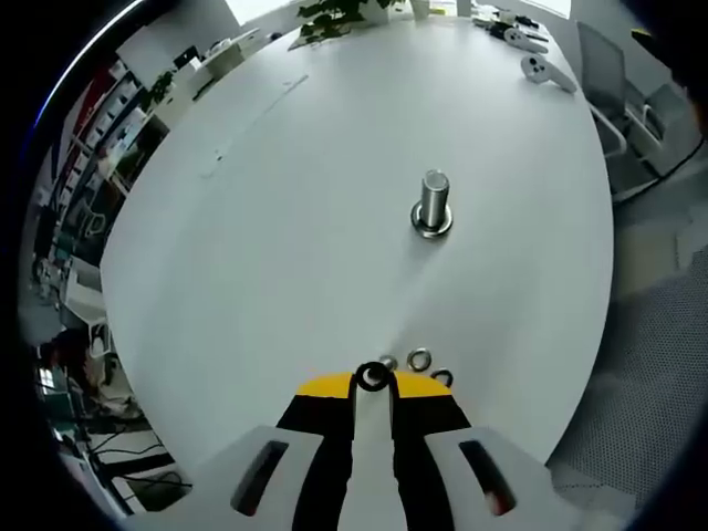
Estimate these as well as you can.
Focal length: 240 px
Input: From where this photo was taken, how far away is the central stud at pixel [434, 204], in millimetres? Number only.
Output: 155
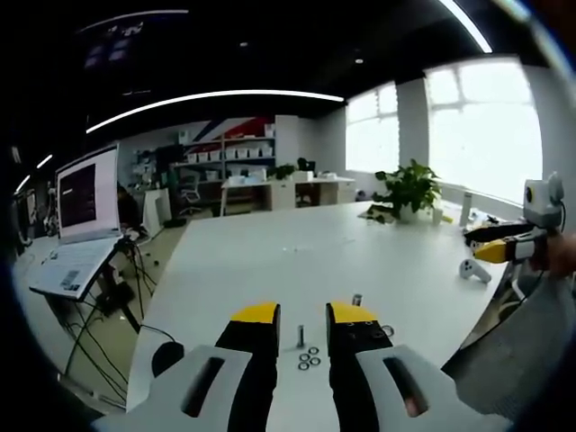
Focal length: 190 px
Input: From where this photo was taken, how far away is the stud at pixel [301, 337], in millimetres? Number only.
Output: 283
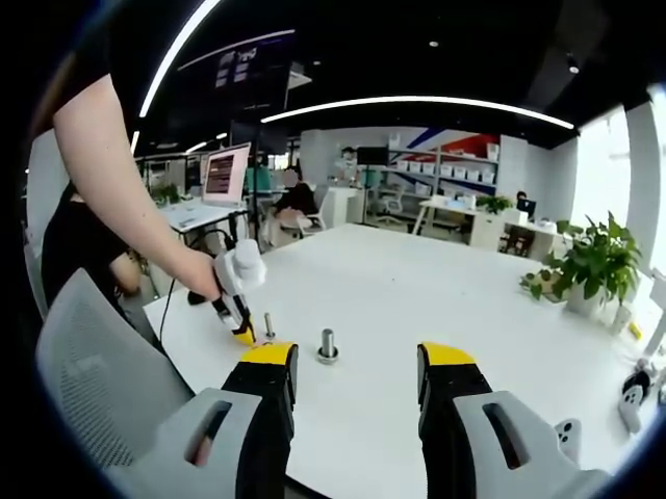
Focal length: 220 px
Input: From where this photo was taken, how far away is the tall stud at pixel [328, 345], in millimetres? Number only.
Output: 331
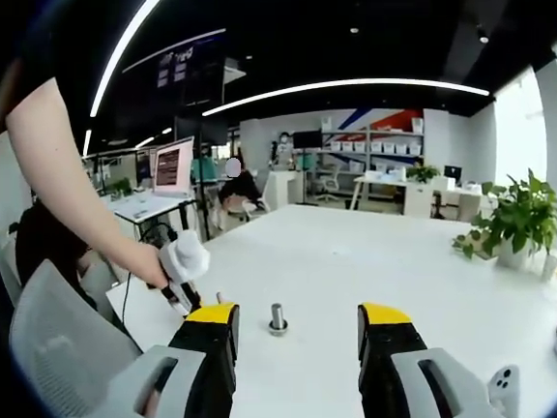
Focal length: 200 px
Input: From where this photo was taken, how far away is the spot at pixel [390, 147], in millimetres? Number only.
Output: 4323
